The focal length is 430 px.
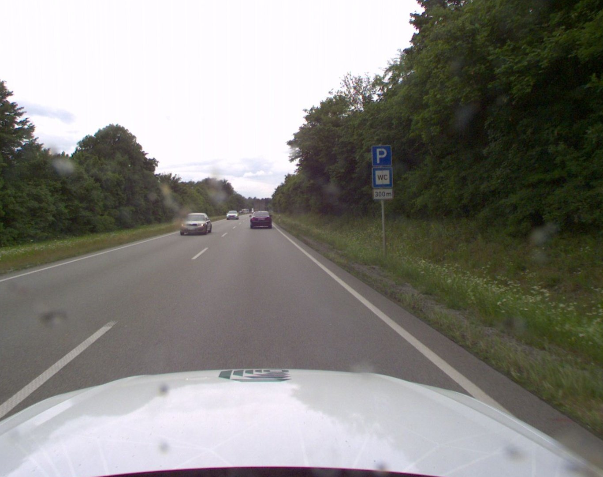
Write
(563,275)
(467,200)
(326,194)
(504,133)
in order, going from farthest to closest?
(326,194) → (467,200) → (504,133) → (563,275)

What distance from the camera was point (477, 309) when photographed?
6903 mm

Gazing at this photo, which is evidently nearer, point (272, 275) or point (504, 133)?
point (272, 275)

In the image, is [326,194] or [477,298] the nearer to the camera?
[477,298]

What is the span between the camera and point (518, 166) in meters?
12.0

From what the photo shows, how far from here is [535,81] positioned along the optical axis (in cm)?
1043

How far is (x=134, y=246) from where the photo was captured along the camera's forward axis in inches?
739

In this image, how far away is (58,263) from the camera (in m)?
12.5

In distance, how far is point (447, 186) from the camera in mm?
16335

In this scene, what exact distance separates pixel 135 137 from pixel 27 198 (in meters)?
36.4

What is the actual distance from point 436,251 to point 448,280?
18.7 feet

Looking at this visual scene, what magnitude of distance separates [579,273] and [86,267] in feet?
38.3

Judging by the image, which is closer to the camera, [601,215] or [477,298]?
[477,298]

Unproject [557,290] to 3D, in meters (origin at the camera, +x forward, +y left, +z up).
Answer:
(8.96, -4.79, -0.93)

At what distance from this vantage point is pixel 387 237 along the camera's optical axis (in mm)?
20273

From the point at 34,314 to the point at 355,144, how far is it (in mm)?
23584

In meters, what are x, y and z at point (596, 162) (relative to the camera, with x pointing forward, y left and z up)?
(9.59, -5.97, 1.60)

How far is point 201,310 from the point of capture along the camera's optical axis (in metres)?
6.53

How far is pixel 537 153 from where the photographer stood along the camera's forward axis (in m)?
12.0

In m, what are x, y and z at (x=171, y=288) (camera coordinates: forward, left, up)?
(8.34, 2.63, -0.98)

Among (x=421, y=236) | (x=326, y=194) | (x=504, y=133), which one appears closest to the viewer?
(x=504, y=133)

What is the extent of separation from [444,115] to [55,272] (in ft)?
39.7

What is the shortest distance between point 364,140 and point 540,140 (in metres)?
14.9
